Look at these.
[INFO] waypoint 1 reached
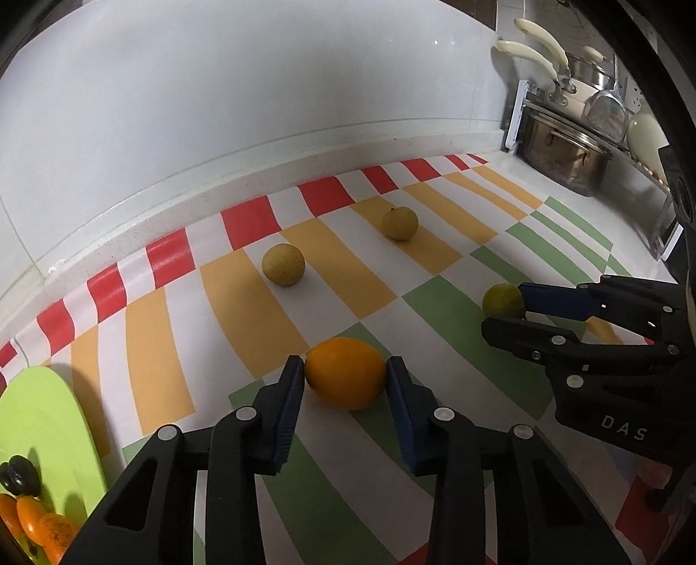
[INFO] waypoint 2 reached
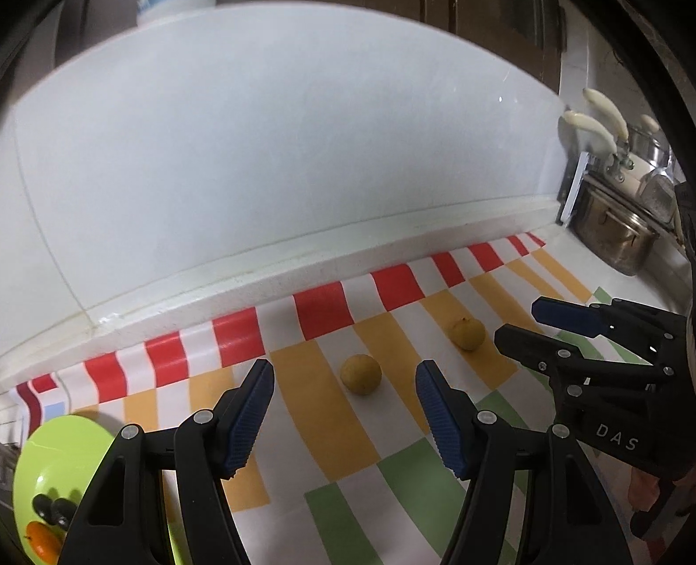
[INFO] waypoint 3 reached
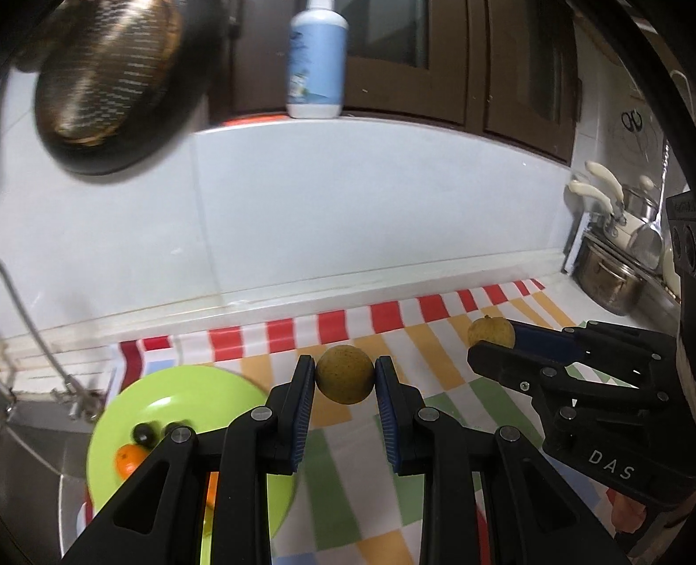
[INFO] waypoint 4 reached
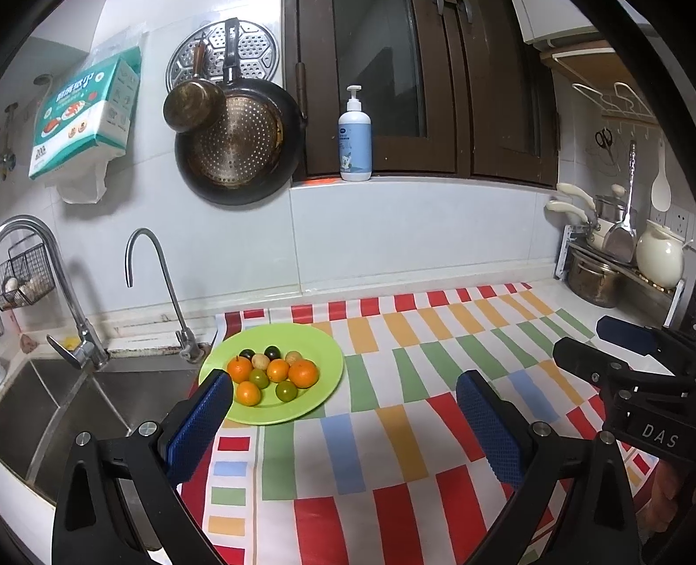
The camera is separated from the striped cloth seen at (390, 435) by 275 mm.
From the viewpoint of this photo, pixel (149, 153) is 356 mm away.
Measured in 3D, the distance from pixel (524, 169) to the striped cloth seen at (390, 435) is 715 mm.
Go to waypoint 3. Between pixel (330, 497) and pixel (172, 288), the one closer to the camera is pixel (330, 497).
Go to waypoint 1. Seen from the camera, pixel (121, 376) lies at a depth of 118 mm.
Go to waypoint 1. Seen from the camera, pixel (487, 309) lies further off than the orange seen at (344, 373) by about 45 mm.
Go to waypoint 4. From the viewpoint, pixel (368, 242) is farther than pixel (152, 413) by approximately 202 mm.
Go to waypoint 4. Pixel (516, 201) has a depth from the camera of 536 mm.
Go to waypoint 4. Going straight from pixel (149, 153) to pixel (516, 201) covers 785 mm.
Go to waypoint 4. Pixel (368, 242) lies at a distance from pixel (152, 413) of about 497 mm.
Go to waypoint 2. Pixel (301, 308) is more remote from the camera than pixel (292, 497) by 104 mm.
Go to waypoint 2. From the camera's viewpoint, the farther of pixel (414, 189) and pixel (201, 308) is pixel (414, 189).
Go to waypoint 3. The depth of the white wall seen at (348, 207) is 295 mm.
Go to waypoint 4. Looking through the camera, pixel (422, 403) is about 318 mm away.
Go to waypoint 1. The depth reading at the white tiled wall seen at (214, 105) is 160 mm.
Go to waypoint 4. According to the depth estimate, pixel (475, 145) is 532 mm from the camera.
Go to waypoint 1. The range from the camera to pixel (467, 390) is 124 mm.
